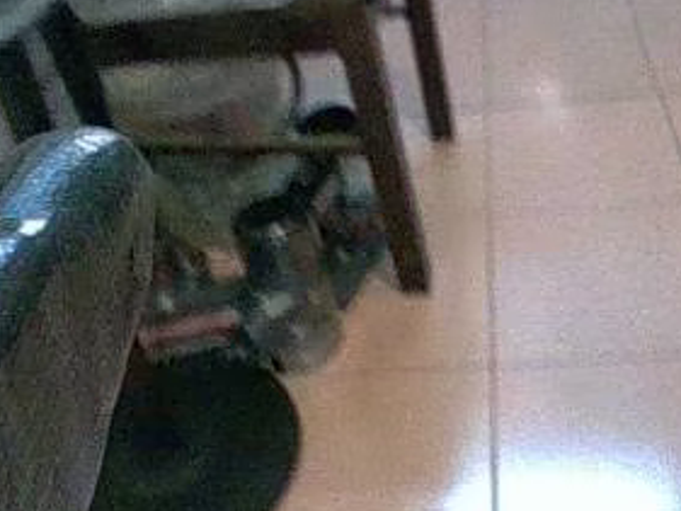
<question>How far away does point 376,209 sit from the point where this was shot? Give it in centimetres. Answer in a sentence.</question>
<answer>In camera coordinates, point 376,209 has a depth of 131.2 centimetres.</answer>
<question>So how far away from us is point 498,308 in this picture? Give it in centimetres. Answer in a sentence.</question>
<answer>Point 498,308 lies at roughly 123.4 centimetres from the camera.</answer>
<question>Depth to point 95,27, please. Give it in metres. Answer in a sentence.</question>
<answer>The estimated depth of point 95,27 from the camera is 1.055 metres.</answer>
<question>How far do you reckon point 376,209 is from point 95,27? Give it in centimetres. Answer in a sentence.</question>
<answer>The actual distance between point 376,209 and point 95,27 is close to 44.2 centimetres.</answer>
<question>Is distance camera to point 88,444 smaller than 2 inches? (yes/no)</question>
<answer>No</answer>
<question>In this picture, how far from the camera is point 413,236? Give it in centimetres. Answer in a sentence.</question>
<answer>From where the picture was taken, point 413,236 is about 121.3 centimetres away.</answer>
